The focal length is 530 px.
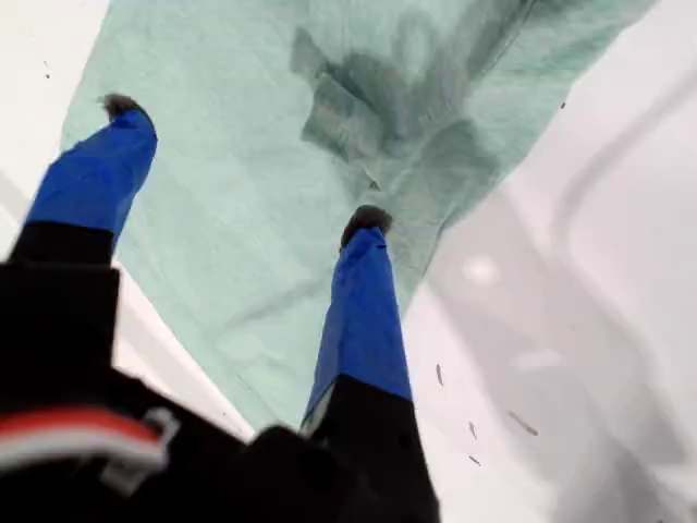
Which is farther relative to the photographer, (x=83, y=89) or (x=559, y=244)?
(x=83, y=89)

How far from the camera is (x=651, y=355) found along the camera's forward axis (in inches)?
7.93

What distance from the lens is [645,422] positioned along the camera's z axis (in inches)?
8.38

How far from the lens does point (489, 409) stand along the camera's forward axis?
0.248m

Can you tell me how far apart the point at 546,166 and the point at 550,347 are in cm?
7.5

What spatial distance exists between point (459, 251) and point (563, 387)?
0.236 feet

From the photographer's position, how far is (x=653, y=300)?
19.6cm

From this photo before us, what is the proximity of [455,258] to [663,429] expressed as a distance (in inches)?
4.07

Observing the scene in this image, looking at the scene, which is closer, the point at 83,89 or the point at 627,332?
the point at 627,332

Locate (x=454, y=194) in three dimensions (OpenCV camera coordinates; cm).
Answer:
(4.3, -2.6, 20.9)

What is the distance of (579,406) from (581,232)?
7.7 centimetres

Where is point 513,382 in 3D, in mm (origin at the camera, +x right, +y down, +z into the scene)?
(74, 53, 236)

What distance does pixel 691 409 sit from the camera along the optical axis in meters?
0.201

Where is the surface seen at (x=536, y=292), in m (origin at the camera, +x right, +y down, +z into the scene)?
(0.076, 0.012, 0.214)

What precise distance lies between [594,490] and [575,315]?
87 millimetres

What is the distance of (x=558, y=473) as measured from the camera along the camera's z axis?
244mm

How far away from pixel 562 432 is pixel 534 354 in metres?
0.039

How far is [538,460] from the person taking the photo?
24.6 cm

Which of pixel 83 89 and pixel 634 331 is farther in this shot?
pixel 83 89

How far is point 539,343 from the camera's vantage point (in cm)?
22.2

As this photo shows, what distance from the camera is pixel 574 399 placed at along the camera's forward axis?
224 millimetres
